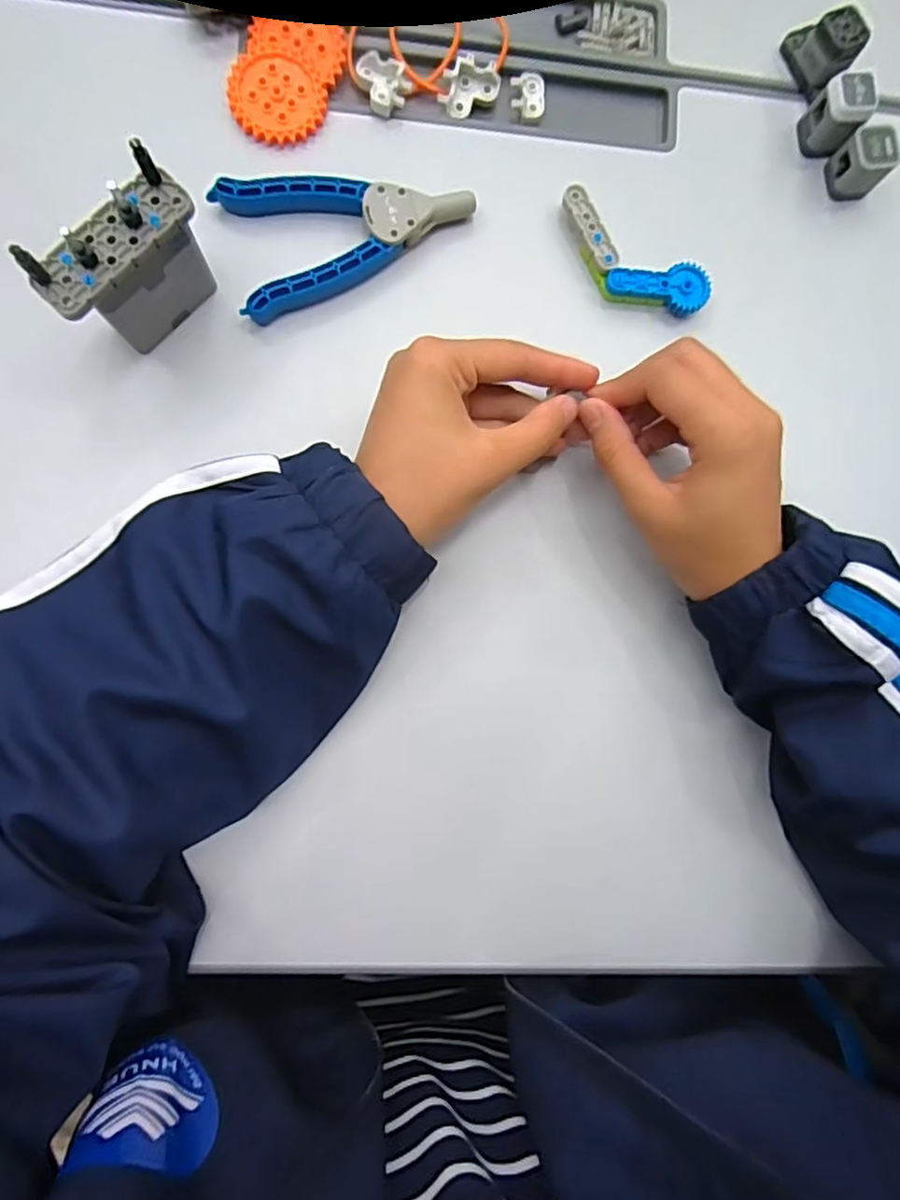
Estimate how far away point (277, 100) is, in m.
0.31
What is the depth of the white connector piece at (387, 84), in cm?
32.0
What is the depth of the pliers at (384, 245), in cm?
31.1
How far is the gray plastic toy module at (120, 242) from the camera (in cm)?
27.2
